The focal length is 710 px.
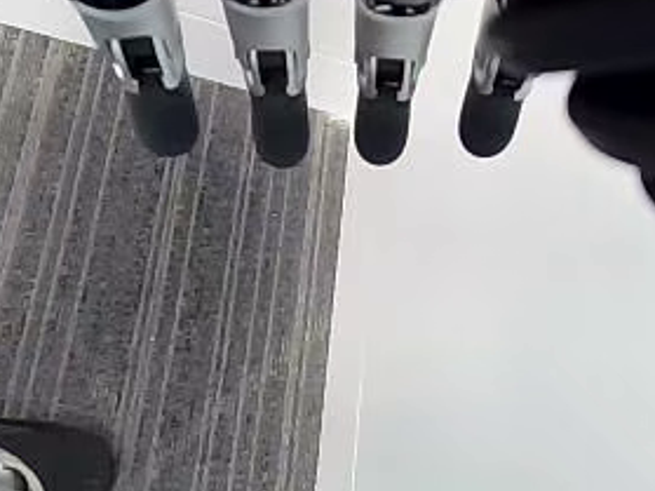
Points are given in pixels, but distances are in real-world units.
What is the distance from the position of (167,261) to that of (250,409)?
0.443ft

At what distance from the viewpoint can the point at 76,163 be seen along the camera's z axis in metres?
0.593

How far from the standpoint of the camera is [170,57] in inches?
5.41

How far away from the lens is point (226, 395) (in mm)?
590

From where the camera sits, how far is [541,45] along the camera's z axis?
7.0cm

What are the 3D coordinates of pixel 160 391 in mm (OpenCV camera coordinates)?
(-124, 108, 574)

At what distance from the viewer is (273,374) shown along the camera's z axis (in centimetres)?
60.4

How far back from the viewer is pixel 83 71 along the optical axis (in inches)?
24.15

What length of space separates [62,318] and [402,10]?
19.14 inches

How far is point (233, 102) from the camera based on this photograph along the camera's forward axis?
0.652m

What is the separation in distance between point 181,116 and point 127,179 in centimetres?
46.5

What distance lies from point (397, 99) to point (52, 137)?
0.490m

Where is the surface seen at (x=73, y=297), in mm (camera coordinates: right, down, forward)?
(-188, 36, 569)

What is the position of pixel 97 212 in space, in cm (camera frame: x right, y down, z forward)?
(-18.0, -2.9, 58.9)

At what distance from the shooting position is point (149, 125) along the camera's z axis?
0.159 metres

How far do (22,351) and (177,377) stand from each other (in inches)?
4.29

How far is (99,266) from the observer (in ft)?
1.902
